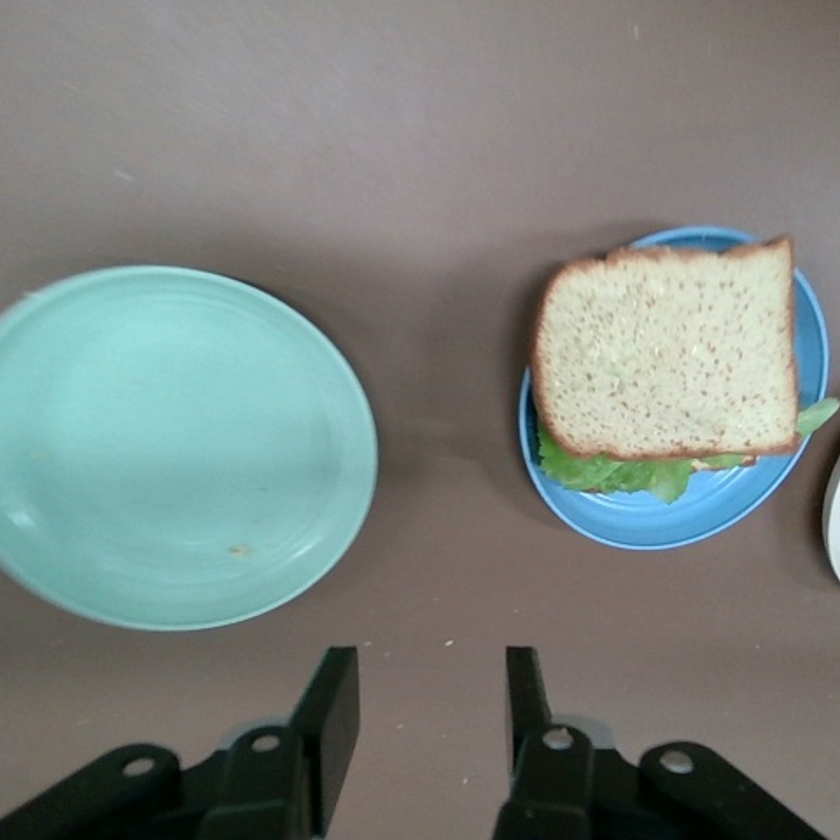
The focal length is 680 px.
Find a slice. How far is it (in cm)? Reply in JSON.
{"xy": [664, 345], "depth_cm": 35.1}
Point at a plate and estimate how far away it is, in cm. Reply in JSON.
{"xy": [158, 447], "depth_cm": 35.5}
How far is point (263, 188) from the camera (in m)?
0.33
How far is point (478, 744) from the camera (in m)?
0.49
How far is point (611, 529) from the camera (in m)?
0.43
